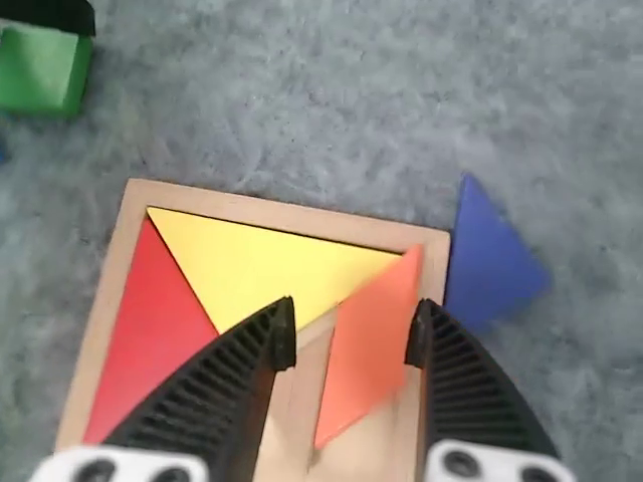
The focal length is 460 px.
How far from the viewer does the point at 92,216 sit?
0.595 ft

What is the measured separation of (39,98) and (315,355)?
5.79 inches

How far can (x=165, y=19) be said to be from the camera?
0.648 feet

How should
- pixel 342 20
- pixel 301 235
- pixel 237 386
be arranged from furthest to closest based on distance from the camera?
pixel 342 20 > pixel 301 235 > pixel 237 386

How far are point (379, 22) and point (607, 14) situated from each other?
9.3cm

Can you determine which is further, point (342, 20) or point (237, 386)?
point (342, 20)

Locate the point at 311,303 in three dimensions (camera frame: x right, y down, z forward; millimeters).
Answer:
(-2, 24, 161)

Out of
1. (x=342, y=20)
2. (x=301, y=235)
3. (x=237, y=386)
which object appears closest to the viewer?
(x=237, y=386)

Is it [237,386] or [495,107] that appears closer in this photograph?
[237,386]

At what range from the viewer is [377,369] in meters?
0.156

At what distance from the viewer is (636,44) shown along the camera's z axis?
183 millimetres

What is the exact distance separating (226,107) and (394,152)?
7.1 cm

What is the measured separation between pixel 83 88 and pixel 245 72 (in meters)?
0.068

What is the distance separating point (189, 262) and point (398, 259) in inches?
3.00

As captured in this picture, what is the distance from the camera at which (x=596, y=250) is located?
16.8 centimetres

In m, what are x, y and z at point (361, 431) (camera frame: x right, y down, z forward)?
(0.015, 0.068, 0.158)

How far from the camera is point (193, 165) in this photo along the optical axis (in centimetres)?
18.3

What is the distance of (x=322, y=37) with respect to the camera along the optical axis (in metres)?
0.191

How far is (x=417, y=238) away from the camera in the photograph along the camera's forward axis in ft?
0.540

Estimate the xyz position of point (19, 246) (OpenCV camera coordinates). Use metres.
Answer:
(-0.117, 0.004, 0.181)

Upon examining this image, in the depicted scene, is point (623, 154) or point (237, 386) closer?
point (237, 386)

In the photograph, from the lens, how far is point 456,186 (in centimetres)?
17.5

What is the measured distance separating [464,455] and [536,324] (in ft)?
0.347
